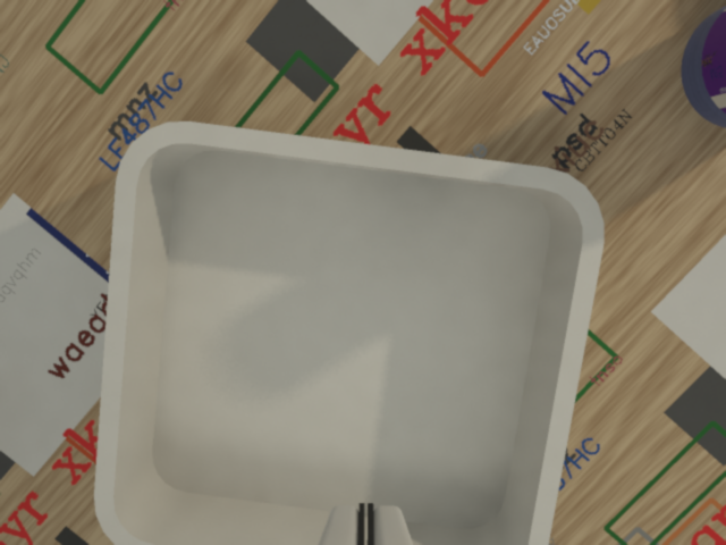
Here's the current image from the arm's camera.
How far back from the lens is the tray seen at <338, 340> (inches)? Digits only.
9.7
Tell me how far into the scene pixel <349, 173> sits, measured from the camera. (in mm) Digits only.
238
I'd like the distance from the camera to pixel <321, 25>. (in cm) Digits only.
23.4
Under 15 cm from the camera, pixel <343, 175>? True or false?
false
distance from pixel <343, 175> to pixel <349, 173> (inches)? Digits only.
0.1
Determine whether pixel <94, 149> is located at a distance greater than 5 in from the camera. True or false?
true
